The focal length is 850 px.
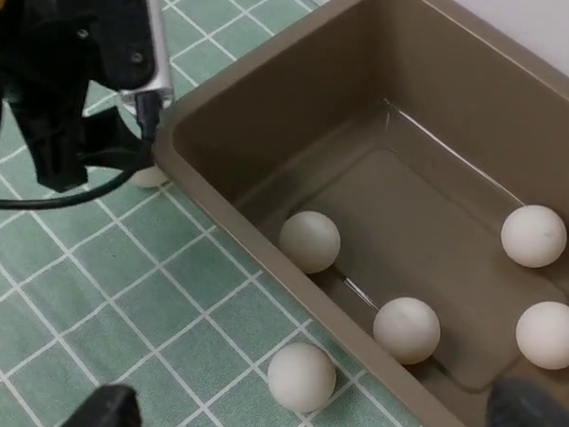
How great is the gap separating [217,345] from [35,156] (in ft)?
0.535

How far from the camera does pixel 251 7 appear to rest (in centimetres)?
69.9

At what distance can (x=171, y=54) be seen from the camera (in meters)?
0.669

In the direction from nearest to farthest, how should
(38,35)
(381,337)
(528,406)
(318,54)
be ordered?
(528,406), (38,35), (381,337), (318,54)

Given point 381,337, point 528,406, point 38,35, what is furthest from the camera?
point 381,337

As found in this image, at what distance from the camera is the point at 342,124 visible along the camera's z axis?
2.044 feet

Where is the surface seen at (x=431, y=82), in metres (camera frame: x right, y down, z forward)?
(0.103, -0.092, 0.599)

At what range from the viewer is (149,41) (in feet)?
1.406

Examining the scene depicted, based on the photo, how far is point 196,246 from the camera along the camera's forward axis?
0.570 metres

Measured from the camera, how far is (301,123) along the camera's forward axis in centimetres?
59.4

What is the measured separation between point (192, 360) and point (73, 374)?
7.2 centimetres

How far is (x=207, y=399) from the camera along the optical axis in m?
0.510

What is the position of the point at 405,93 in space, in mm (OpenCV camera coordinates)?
(88, -87, 625)

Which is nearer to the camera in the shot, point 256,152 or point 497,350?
point 497,350

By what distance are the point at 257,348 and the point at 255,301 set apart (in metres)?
0.033

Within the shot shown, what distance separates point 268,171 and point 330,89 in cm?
7.1

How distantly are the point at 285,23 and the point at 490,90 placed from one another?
7.85 inches

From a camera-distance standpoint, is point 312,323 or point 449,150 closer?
point 312,323

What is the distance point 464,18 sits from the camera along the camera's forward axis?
556 millimetres

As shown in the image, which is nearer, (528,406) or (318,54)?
(528,406)

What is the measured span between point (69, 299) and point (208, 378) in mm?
106

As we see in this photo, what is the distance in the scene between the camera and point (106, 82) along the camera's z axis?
0.443 meters

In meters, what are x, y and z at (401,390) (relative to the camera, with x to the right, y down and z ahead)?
(0.057, 0.086, 0.415)
